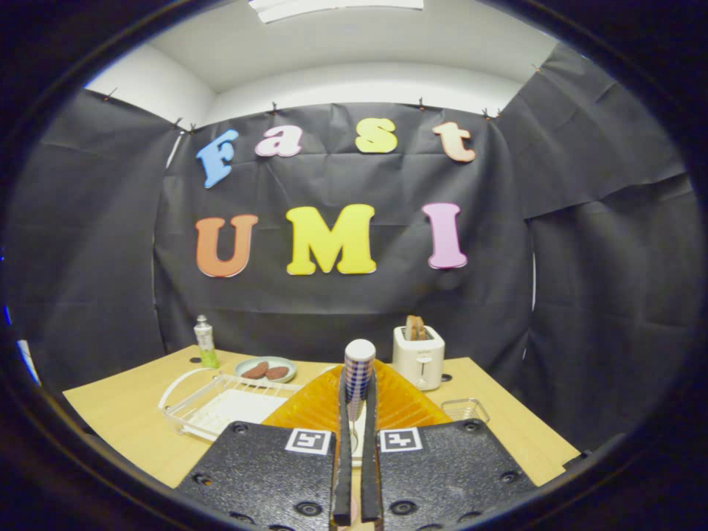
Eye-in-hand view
The Euclidean distance from the point at <216, 375> to the spoon at <358, 383> measures 70 cm.
distance from the dish rack at <211, 405> to the point at <181, 214> is roughly 99 cm
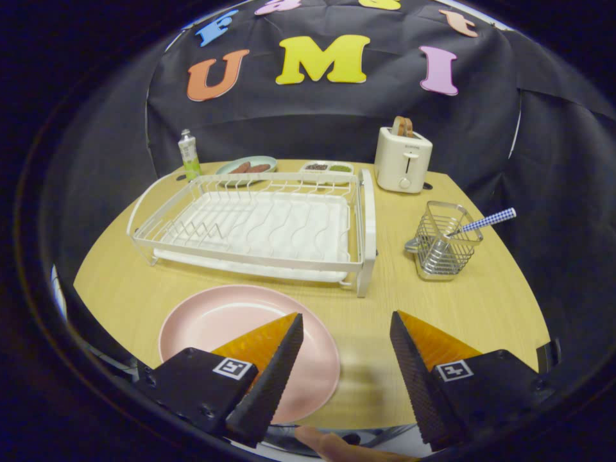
The Euclidean distance from the small divided dish at <327, 168> to the small tube at <190, 153> measures 47 cm.
distance from the wooden table at <487, 308> to the point at <244, 121> is roughly 97 cm
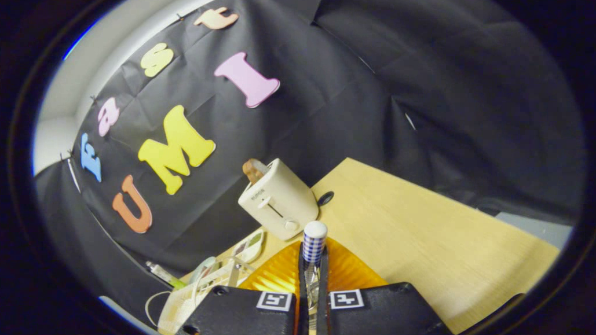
The Euclidean distance from the cream toaster at <279, 200> to the wooden table at <434, 238> measures 29 cm.
distance from the point at <329, 153> to the point at <438, 236> is roughly 58 cm
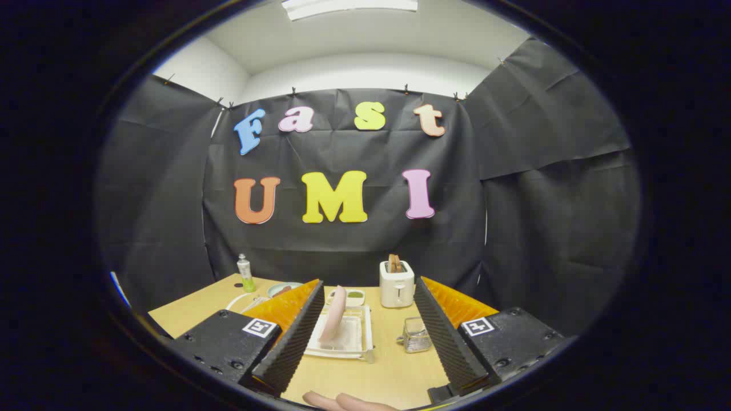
The Euclidean distance from the green bottle at <246, 274> to the white dish rack at <360, 342> measures 59 cm.
distance from the white toaster at <397, 283> to the point at <339, 180> is roughly 66 cm
